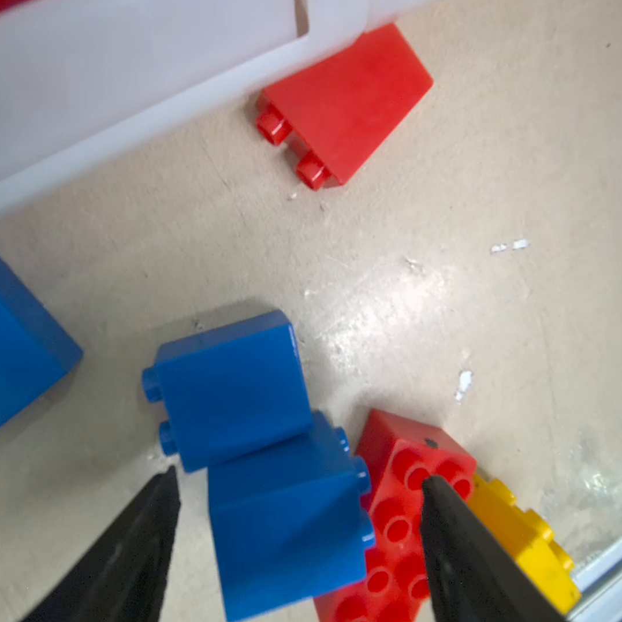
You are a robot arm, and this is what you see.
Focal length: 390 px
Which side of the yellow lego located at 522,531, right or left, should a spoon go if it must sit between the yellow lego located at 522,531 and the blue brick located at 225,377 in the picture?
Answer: left
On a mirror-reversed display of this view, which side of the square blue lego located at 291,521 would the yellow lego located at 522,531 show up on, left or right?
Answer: left
